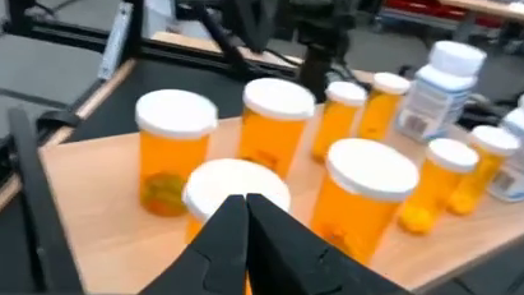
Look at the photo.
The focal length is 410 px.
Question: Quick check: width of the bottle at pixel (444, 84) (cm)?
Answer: Probably around 4.8 cm.

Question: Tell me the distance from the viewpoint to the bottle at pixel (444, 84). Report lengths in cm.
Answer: Its depth is about 34.4 cm.

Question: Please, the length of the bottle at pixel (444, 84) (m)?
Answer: I'd put the bottle at pixel (444, 84) at 0.090 m.

